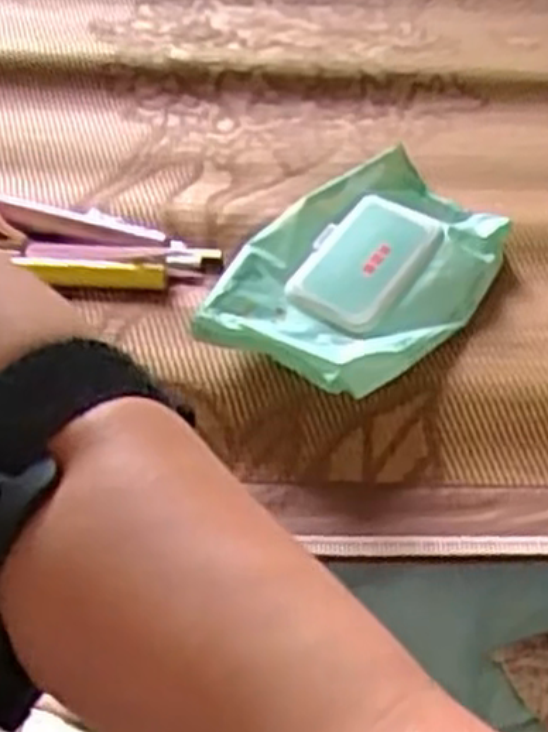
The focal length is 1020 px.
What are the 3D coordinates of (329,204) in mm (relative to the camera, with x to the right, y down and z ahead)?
(37, -104, 662)

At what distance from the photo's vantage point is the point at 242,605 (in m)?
0.183

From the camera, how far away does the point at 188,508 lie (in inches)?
7.90

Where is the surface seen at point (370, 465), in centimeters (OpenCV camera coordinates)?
(5.5, 5.6, 57.1)

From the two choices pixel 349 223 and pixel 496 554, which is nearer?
pixel 496 554

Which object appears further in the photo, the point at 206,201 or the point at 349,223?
the point at 206,201

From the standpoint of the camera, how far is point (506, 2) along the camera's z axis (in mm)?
896

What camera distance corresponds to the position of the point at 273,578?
0.187 metres

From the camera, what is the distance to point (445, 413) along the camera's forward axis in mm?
582

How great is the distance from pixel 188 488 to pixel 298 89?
653 millimetres

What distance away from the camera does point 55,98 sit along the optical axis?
2.711ft

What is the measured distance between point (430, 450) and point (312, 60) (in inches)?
16.17

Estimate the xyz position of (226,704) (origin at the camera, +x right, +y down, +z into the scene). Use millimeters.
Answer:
(-8, 59, 176)

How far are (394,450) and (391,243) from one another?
0.437 ft

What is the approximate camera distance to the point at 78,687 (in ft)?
0.674

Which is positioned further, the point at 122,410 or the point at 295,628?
the point at 122,410

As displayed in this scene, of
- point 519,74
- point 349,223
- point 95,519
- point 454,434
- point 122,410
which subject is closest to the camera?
point 95,519

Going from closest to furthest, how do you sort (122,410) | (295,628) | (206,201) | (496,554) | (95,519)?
(295,628) < (95,519) < (122,410) < (496,554) < (206,201)

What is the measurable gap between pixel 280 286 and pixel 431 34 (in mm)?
345

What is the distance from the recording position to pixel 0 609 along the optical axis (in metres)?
0.208

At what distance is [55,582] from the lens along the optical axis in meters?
0.196

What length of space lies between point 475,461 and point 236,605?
403 millimetres

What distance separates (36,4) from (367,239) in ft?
1.580
